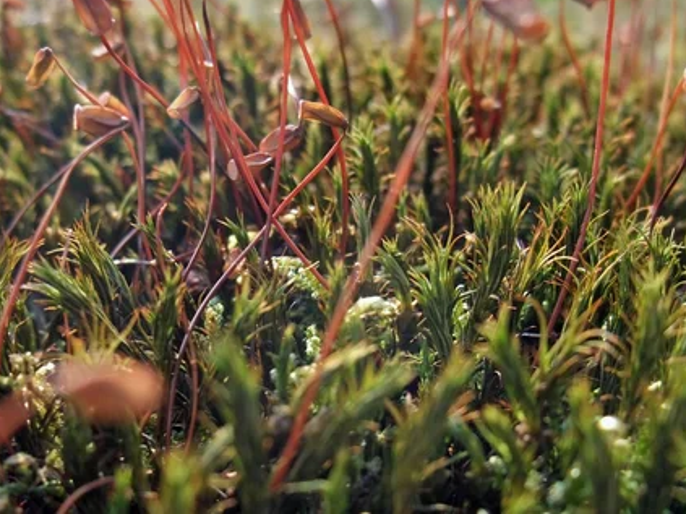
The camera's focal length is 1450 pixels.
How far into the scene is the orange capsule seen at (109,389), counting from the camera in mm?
Approx. 66 mm
